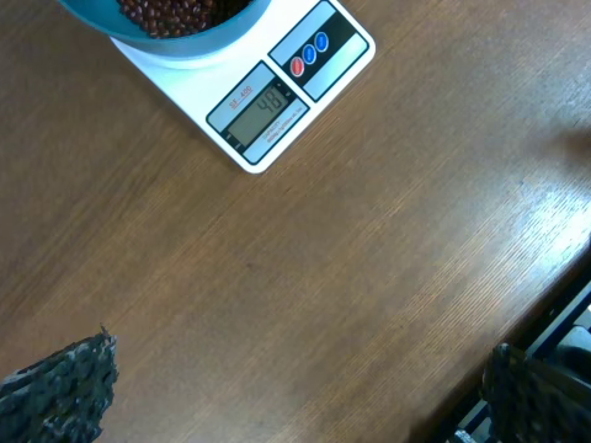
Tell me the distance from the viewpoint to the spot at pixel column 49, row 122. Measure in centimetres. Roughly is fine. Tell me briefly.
About 35 cm from the camera.
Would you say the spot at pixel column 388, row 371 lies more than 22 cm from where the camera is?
yes
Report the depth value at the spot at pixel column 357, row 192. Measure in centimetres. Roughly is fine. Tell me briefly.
34 cm from the camera.
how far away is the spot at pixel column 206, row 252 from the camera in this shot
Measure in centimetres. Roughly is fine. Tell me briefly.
Approximately 34 cm.
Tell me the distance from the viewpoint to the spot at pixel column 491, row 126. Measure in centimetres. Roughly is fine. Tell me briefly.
Close to 35 cm.
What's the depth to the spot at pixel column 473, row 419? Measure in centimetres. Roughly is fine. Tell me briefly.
32 cm from the camera.
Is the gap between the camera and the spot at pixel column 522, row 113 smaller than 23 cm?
no
